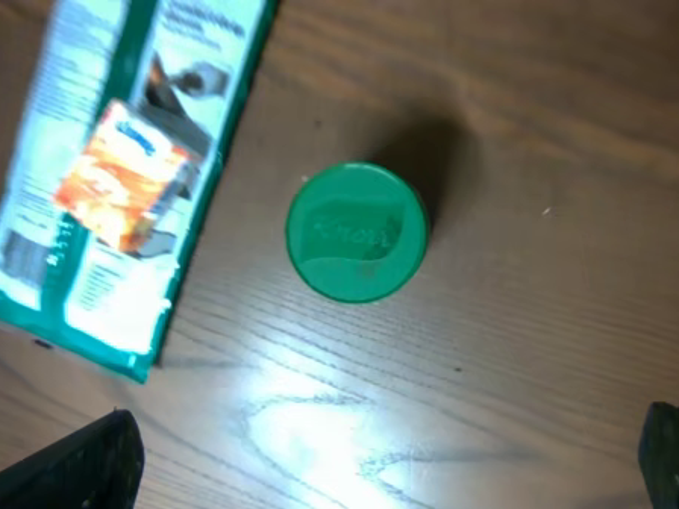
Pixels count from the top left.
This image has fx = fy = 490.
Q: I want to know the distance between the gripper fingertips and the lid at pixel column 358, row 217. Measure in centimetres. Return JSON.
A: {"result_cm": 14}
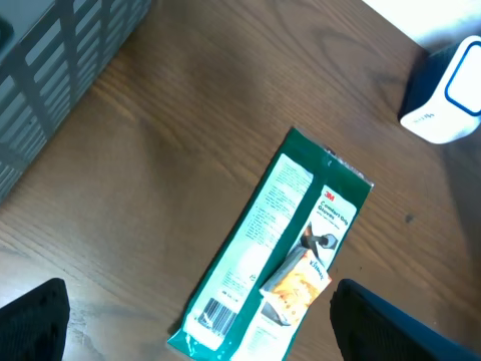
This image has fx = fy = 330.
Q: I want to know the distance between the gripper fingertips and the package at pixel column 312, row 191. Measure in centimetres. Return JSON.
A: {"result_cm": 35}
